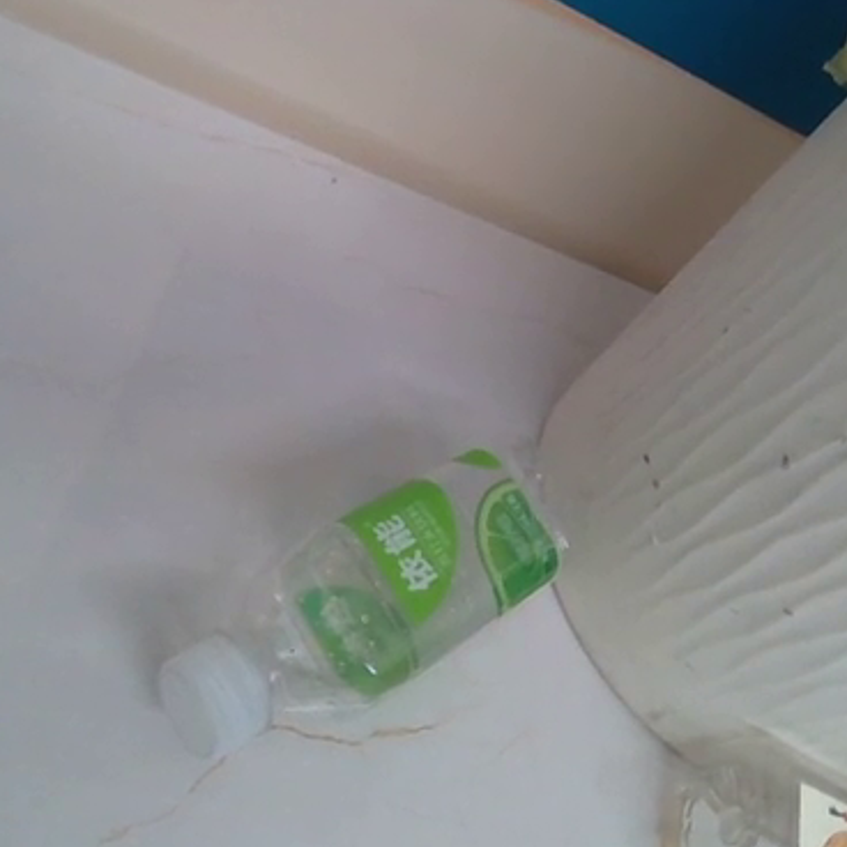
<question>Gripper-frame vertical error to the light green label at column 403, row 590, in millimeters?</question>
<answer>126mm down</answer>
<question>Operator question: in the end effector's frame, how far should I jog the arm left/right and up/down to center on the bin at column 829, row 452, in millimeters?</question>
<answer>126mm to the right and 83mm down</answer>
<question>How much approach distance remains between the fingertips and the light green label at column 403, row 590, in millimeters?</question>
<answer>Approximately 155mm</answer>
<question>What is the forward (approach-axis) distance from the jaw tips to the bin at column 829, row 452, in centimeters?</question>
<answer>Approximately 16.9cm</answer>
